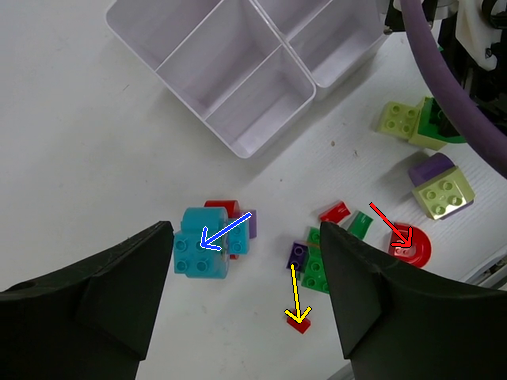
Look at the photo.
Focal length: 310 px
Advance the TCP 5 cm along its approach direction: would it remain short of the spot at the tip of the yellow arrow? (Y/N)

N

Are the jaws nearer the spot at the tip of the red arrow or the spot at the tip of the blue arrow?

spot at the tip of the blue arrow

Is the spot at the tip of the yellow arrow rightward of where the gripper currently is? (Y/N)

Y

